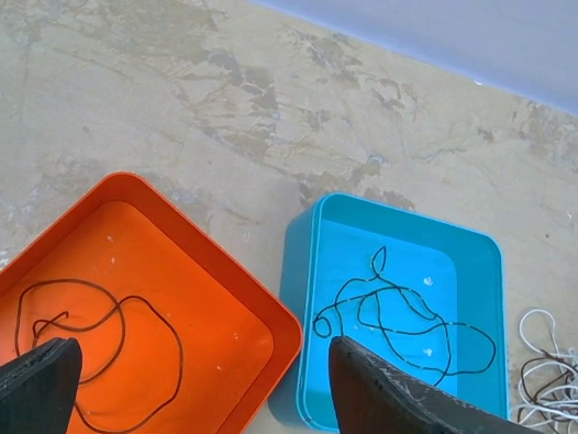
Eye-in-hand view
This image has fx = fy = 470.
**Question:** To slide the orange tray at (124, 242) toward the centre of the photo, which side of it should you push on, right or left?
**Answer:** left

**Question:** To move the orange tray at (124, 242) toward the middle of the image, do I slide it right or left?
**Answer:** right

